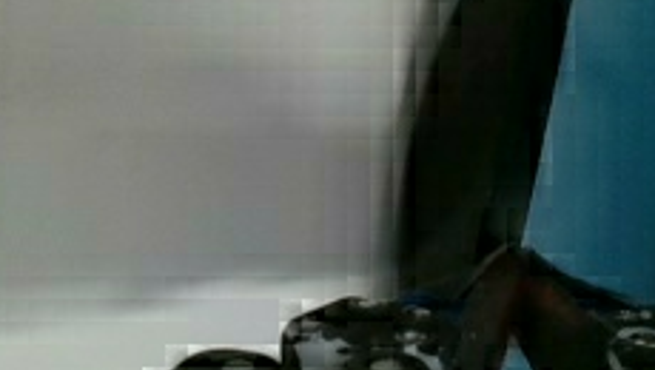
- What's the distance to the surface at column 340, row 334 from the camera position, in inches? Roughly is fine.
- 5 in
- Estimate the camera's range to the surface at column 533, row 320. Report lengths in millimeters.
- 163 mm
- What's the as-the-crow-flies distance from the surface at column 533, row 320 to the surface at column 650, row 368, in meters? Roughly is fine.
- 0.04 m
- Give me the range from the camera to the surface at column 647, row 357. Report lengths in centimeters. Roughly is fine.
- 12 cm
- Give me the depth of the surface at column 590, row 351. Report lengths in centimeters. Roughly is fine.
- 14 cm
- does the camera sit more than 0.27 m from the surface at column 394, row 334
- No
